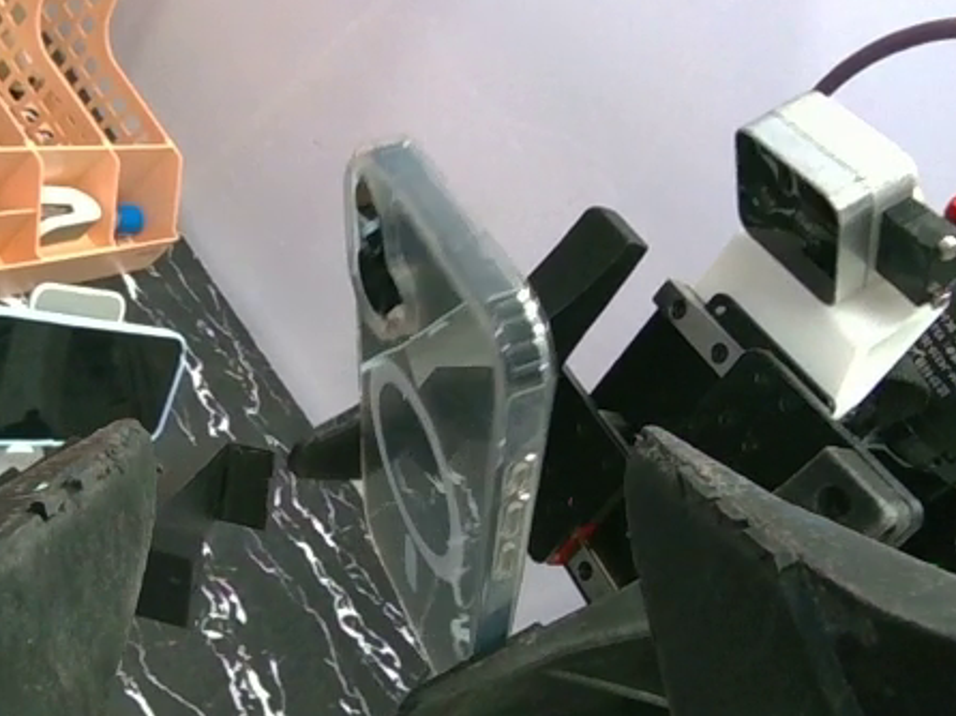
After a quarter turn to the left, which edge would the phone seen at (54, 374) be closer to, the bottom or top?
=> bottom
Which way should the camera pan to push the phone out of the frame as quickly as possible: left or right?
=> right
